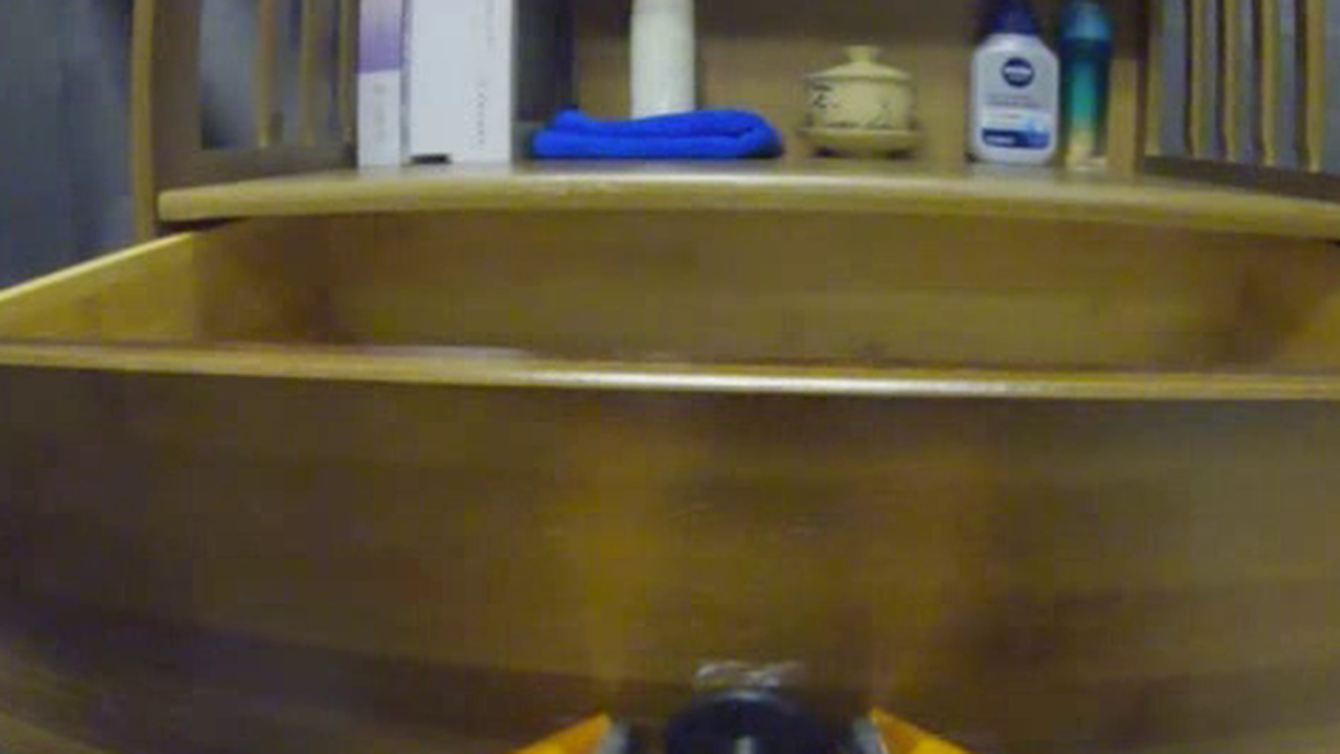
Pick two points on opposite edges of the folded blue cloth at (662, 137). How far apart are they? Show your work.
Physical size ≈ 14.5 cm
Edge pixels: (531, 137), (780, 137)
Size in pixels = 780 − 531 = 249 px
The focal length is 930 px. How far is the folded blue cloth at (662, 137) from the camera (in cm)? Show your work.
Depth = focal length × physical size / size in pixels = 930 × 14.5 / 249 = 54.2 cm
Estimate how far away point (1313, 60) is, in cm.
37.9
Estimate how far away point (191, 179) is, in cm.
35.5
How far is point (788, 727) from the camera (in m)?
0.135
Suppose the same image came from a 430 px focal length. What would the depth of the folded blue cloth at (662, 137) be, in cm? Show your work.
Depth = focal length × physical size / size in pixels = 430 × 14.5 / 249 = 25.0 cm
